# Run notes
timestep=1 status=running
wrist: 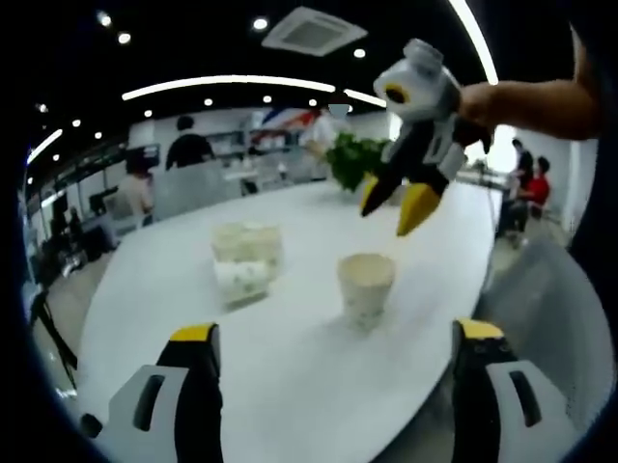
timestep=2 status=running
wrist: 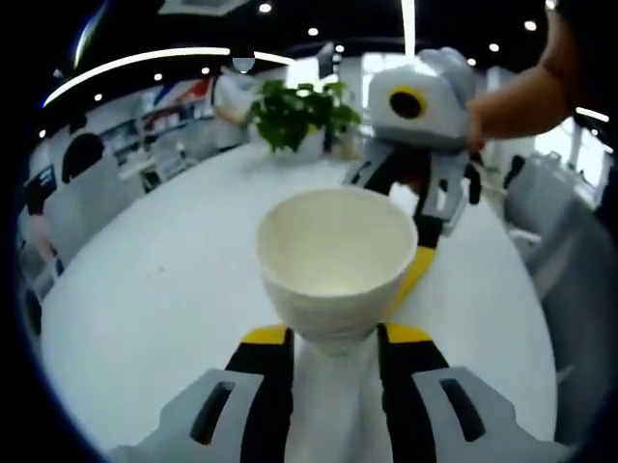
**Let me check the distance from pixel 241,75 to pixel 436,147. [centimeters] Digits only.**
154.2

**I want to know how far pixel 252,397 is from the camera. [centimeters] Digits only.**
4.7

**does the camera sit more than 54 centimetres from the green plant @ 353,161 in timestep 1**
Yes.

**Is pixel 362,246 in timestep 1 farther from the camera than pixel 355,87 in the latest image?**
No.

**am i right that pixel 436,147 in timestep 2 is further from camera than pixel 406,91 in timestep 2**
Yes.

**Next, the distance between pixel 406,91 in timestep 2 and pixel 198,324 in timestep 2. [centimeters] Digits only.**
29.8

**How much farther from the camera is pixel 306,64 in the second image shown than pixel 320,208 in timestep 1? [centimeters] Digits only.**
320.6

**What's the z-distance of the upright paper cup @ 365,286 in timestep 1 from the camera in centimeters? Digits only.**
21.5

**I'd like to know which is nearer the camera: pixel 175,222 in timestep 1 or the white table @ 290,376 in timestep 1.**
white table @ 290,376 in timestep 1

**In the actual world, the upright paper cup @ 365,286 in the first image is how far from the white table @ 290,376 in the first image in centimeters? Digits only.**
13.6

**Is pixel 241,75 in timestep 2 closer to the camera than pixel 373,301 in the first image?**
No.

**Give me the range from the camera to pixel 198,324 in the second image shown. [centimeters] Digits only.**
18.9

